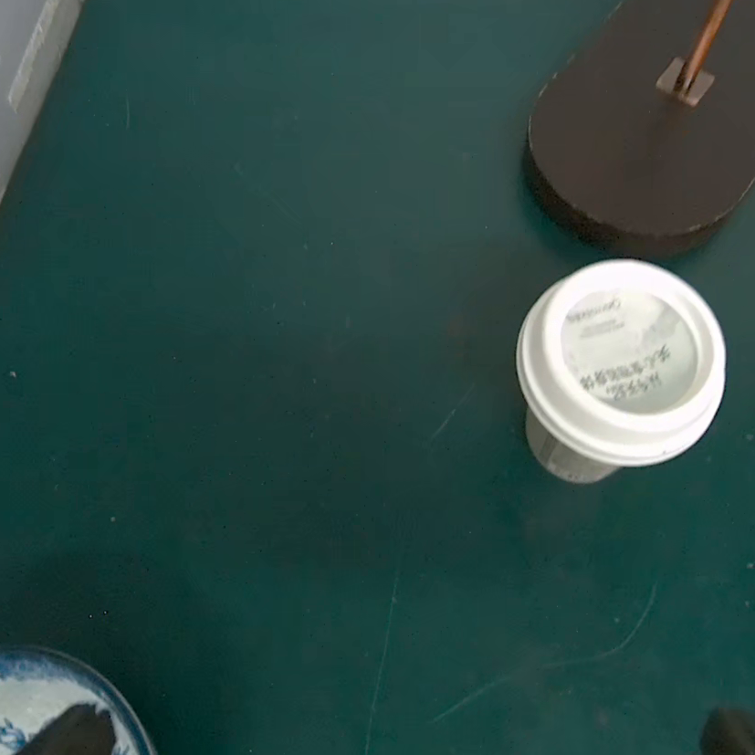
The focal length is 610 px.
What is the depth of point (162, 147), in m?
0.35
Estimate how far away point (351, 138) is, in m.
0.36
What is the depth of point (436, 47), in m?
0.38
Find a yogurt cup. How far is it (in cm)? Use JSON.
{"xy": [623, 356], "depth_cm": 21.8}
